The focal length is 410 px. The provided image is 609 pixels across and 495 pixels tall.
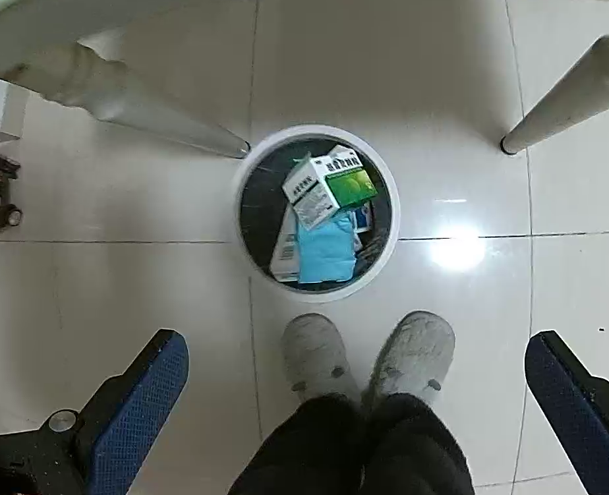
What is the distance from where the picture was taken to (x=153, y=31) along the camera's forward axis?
90.8 cm

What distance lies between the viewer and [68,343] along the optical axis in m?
0.982

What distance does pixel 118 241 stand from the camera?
0.936 metres

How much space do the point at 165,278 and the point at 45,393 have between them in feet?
2.062

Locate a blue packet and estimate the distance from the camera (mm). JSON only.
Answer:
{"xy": [326, 254], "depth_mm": 571}

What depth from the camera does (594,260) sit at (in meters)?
0.721

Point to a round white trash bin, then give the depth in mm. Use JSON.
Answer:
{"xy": [389, 231], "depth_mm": 548}

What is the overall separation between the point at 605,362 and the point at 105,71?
1.069 meters

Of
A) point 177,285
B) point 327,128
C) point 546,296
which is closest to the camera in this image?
point 327,128

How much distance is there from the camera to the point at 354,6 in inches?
31.71

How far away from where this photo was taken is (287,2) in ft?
2.741

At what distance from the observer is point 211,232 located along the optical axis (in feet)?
2.900

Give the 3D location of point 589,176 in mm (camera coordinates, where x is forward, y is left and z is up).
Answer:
(717, -616, 146)

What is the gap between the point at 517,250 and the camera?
0.758m

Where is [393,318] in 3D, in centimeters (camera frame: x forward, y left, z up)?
(81.4, -18.1, -14.6)

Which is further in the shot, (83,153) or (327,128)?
(83,153)

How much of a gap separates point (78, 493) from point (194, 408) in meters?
0.951

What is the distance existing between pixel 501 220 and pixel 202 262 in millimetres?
649

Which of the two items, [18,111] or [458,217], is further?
[18,111]
